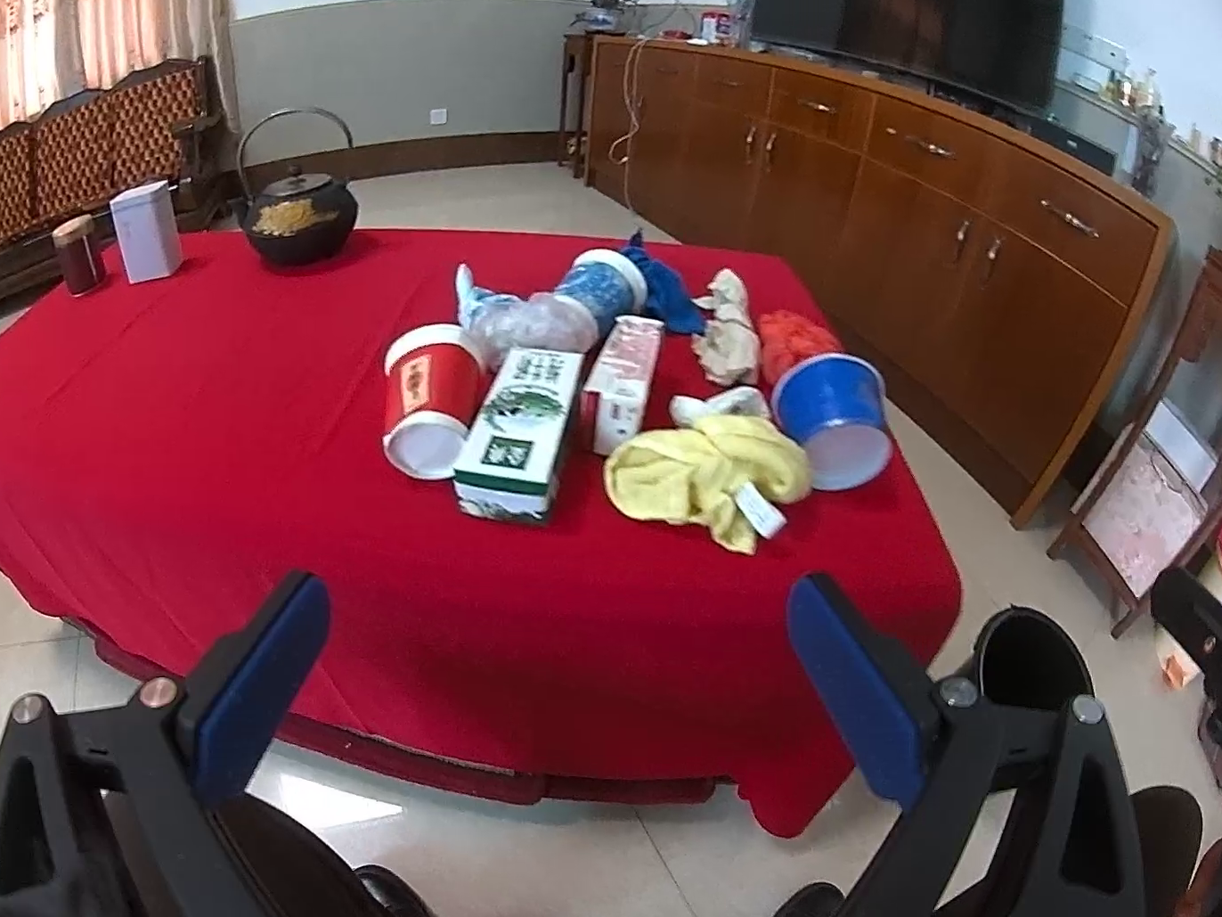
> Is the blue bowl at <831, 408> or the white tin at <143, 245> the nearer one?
blue bowl
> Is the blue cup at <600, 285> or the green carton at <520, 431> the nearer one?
green carton
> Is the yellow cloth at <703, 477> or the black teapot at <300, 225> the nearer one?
yellow cloth
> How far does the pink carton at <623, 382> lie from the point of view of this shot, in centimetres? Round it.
34
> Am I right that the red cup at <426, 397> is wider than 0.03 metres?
Yes.
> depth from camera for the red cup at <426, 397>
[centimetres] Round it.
31
